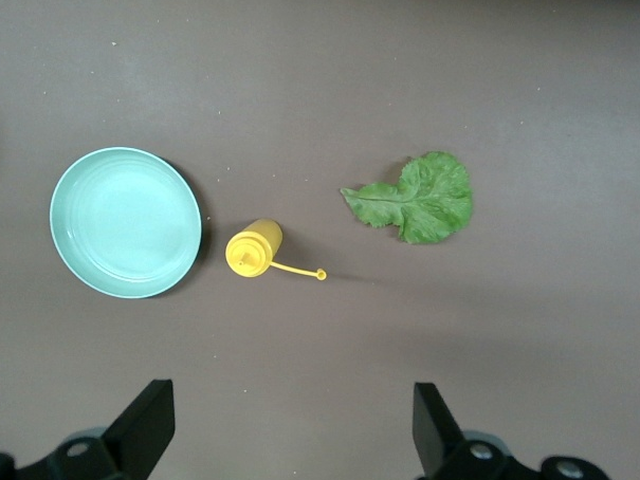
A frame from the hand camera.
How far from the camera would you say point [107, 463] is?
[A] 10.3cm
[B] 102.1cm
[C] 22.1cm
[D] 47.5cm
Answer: A
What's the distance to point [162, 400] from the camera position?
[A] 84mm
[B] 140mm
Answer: B
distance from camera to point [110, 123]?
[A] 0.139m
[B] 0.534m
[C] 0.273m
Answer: B
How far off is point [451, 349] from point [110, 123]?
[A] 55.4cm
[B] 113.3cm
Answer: A
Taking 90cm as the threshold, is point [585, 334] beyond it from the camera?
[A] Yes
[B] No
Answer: B
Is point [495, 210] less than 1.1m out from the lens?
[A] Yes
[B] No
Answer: A
